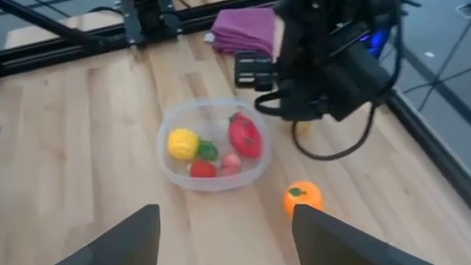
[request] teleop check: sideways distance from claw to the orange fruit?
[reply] Right: 12.9 centimeters
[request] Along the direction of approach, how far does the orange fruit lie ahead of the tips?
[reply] 29.7 centimeters
